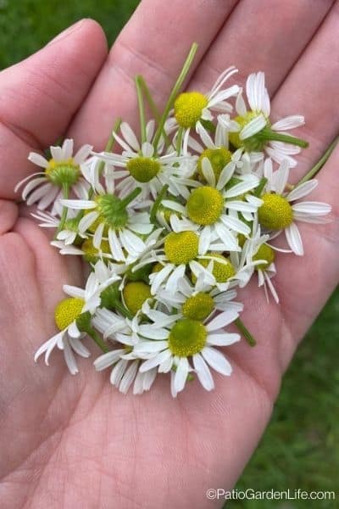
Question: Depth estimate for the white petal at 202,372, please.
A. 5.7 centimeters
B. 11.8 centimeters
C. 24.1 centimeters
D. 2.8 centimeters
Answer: C.

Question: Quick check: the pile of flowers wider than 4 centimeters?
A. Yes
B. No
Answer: A.

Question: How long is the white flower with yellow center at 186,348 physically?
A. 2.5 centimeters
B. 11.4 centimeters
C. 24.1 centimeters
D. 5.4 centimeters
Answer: A.

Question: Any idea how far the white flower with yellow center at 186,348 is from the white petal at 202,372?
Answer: 0.7 centimeters

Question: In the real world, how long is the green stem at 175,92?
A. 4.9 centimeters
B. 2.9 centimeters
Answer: B.

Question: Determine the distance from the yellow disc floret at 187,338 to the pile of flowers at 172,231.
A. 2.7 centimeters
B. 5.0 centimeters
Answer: A.

